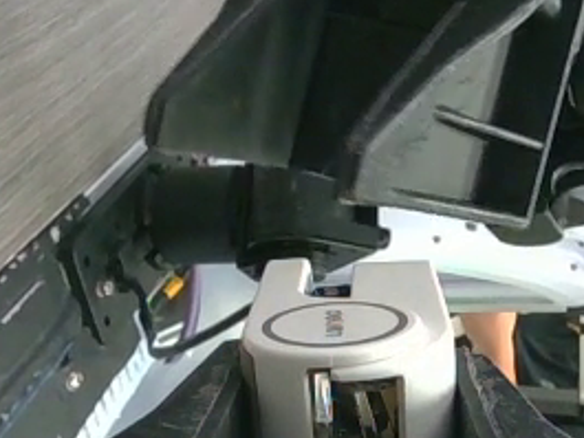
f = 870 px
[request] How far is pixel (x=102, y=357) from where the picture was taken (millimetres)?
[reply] 507 millimetres.
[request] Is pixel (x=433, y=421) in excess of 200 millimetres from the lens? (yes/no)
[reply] No.
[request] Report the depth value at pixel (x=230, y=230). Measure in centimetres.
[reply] 52.6 centimetres.
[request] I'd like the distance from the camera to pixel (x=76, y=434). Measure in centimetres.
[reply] 47.5 centimetres.
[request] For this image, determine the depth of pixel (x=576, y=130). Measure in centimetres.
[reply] 34.7 centimetres.
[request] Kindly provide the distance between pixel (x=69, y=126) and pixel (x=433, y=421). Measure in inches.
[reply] 16.0 inches.
